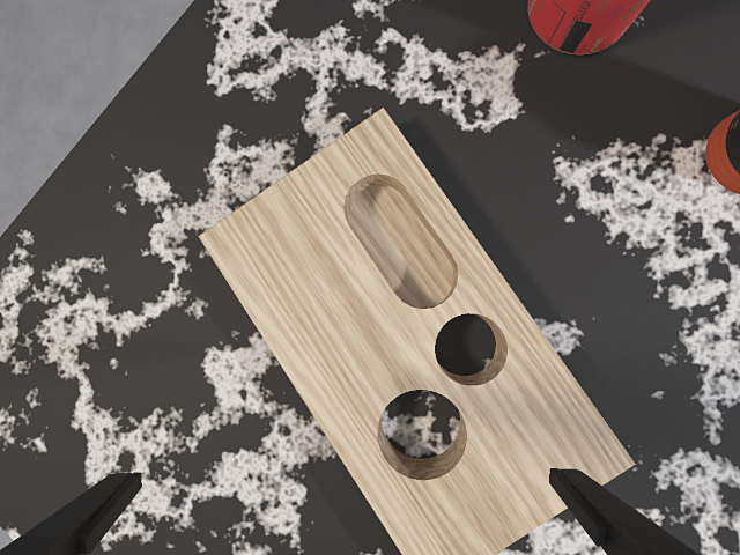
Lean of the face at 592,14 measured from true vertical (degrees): 0
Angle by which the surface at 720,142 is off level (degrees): 89
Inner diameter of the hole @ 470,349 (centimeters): 3.3
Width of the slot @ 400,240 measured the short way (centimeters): 3.2
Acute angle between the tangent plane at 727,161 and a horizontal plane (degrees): 89
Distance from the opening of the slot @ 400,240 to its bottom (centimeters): 2.2
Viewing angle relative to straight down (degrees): 6
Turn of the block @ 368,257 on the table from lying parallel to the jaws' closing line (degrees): 56
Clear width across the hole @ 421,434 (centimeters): 4.0
